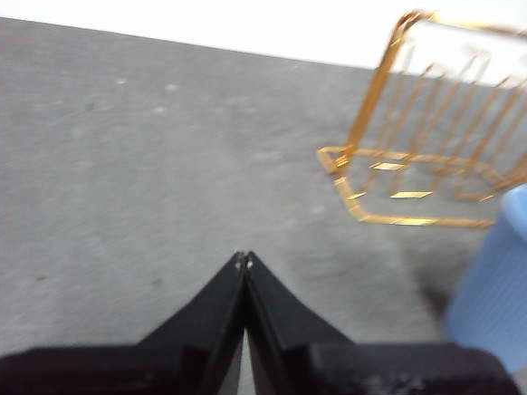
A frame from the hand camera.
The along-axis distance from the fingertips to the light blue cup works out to 104 millimeters.
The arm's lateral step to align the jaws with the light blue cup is 156 millimeters to the right.
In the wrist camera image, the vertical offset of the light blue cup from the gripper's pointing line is 103 millimeters down.
